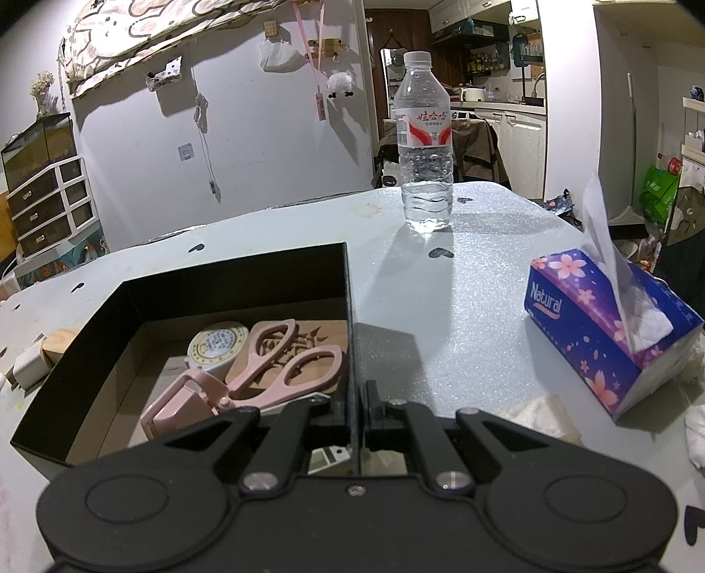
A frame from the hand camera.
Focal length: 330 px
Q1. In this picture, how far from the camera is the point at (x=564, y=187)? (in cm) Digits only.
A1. 139.0

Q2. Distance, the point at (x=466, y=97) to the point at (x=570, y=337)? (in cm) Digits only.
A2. 269.6

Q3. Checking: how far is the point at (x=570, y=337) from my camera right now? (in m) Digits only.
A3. 0.179

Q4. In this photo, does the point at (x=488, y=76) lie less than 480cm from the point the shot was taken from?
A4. Yes

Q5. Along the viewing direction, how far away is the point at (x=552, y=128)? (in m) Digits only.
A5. 1.335

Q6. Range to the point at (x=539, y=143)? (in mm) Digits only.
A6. 1483

